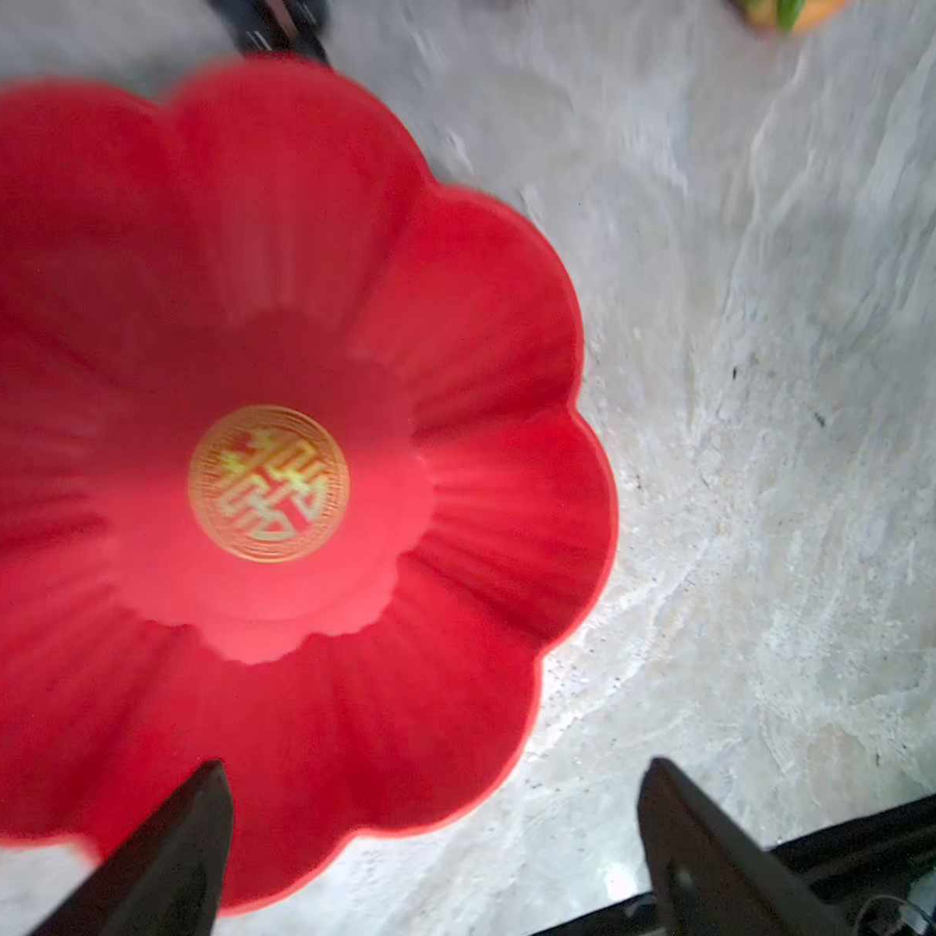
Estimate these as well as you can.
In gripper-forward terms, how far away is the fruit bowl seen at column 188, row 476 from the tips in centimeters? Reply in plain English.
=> 12.4 cm in the pointing direction.
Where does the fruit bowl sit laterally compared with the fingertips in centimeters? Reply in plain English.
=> From here, 9.8 cm to the left.
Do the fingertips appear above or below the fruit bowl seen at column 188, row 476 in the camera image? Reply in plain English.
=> The fingertips appear below the fruit bowl seen at column 188, row 476 in the camera image.
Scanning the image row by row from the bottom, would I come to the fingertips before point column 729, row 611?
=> Yes.
